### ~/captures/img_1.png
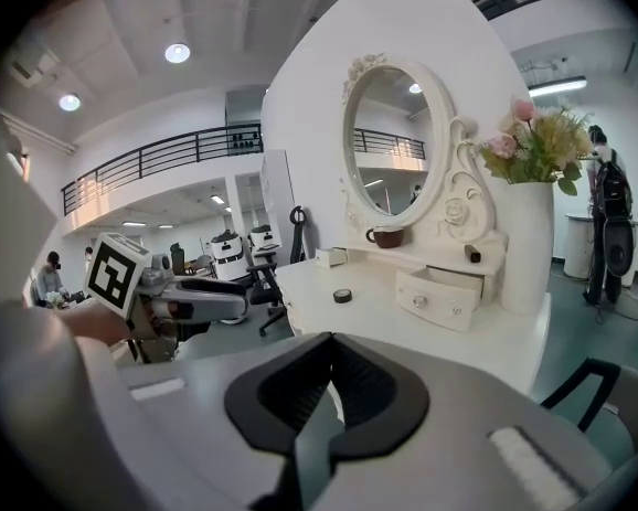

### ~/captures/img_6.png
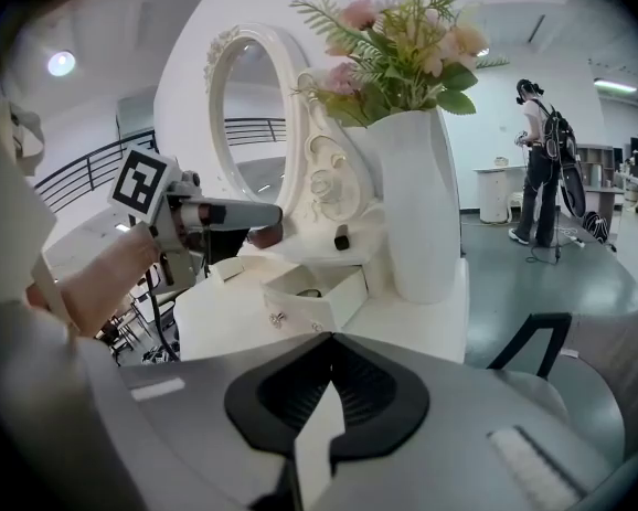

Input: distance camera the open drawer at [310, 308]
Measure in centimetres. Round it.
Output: about 19 centimetres
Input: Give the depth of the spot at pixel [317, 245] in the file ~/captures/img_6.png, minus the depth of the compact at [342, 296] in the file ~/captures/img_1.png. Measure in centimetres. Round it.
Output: -11 centimetres
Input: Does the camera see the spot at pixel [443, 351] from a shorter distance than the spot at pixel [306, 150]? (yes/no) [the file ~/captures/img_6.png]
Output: yes
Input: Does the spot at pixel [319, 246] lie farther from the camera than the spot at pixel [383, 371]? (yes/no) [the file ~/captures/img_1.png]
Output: yes
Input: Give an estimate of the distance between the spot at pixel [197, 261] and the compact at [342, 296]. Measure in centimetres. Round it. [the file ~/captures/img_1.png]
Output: about 399 centimetres
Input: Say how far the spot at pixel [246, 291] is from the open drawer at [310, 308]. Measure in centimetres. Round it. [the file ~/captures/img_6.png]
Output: about 34 centimetres
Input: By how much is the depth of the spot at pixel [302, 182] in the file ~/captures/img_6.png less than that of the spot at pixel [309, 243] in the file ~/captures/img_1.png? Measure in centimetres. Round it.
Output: 134 centimetres
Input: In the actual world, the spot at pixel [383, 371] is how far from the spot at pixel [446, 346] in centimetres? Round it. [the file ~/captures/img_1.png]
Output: about 24 centimetres
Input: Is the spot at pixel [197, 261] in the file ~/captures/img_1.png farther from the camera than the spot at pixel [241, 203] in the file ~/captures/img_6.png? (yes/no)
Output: yes
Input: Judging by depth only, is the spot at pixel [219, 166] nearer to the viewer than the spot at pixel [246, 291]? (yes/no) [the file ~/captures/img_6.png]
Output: no
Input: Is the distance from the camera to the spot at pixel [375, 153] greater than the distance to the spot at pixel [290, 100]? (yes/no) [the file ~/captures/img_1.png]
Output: no
